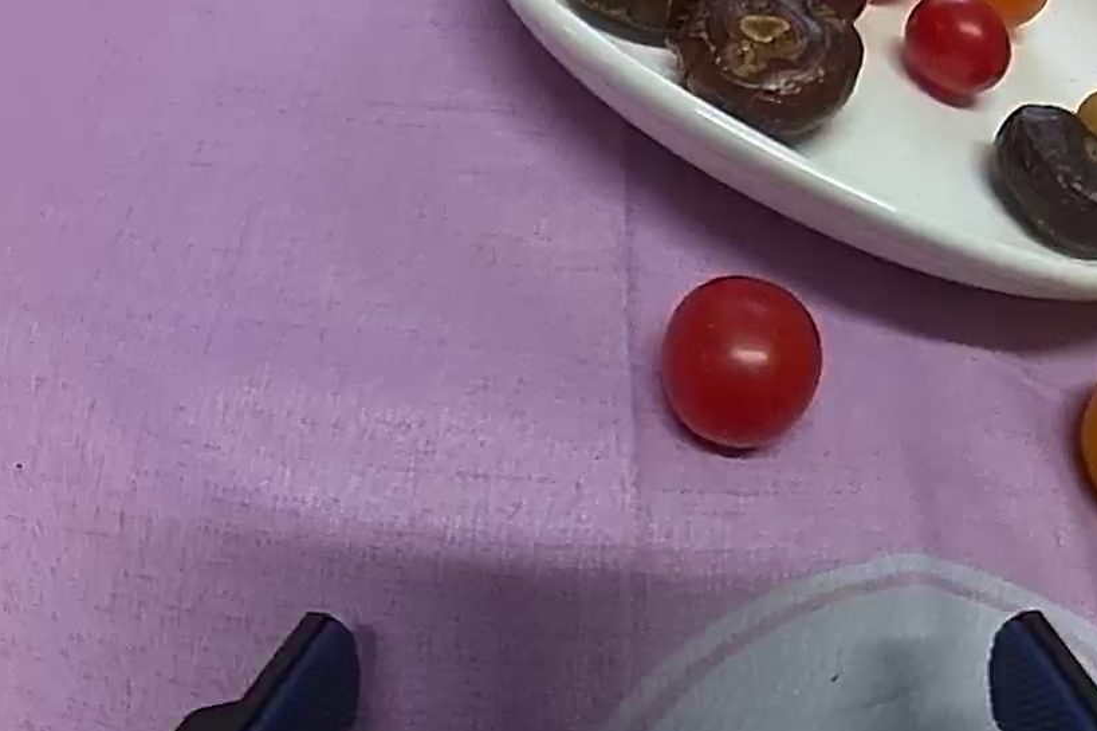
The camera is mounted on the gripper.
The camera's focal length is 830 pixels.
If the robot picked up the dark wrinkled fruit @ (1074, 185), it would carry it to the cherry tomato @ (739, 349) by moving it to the left in the frame.
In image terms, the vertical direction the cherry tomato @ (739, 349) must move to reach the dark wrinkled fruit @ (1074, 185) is up.
